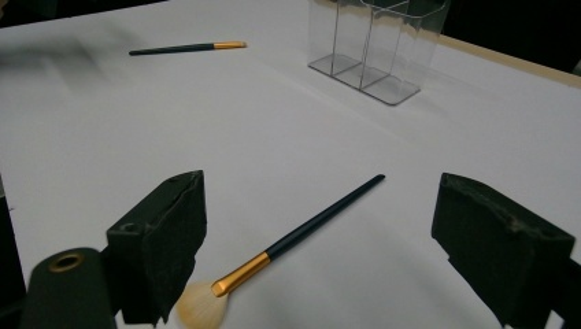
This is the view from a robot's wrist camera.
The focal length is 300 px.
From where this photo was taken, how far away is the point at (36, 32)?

17.5 in

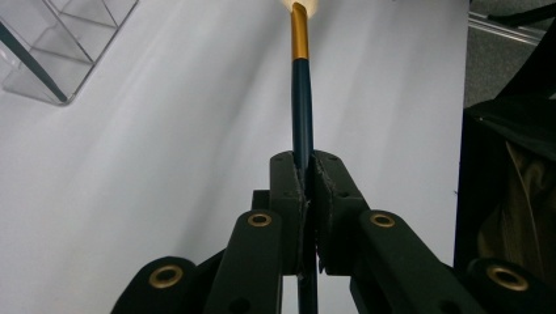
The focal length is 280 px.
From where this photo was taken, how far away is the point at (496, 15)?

48.5 in

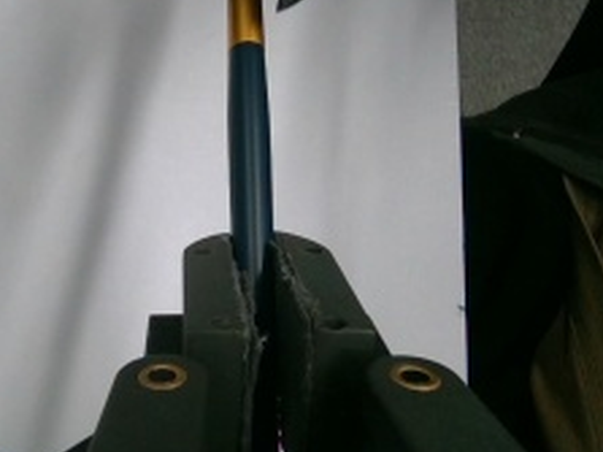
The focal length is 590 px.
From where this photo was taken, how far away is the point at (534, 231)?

14.1 in

